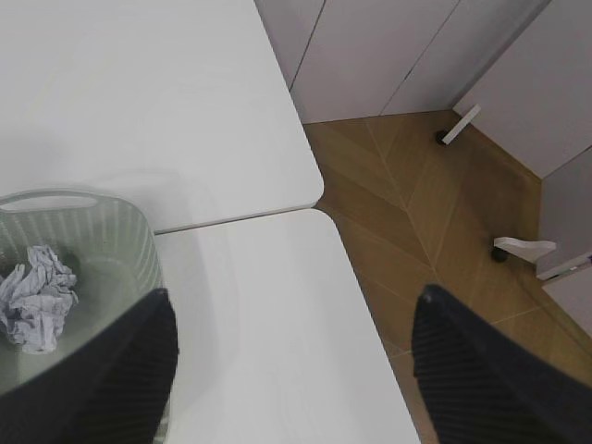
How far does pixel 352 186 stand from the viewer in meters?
1.410

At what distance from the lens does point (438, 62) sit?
4.556 ft

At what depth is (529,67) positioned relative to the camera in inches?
56.31

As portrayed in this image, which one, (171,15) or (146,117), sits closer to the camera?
(146,117)

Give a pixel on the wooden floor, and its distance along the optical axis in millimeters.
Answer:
[445,231], 1430 millimeters

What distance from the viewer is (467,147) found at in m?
1.636

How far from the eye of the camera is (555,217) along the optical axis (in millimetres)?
1505

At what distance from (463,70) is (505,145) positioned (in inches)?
14.31

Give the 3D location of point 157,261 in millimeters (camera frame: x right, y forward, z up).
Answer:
(-110, 357, -45)

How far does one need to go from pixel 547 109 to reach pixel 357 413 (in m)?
1.390

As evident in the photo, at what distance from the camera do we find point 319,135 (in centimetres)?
146.9

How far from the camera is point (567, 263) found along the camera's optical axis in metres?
1.351

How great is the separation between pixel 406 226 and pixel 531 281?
1.433ft

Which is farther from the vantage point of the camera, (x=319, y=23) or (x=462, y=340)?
(x=319, y=23)

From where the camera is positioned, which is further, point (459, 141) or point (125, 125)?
point (459, 141)

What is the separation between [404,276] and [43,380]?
1.299m

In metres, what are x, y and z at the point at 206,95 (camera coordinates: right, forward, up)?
(-0.113, 0.563, 0.134)

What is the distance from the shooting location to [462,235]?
4.732 feet
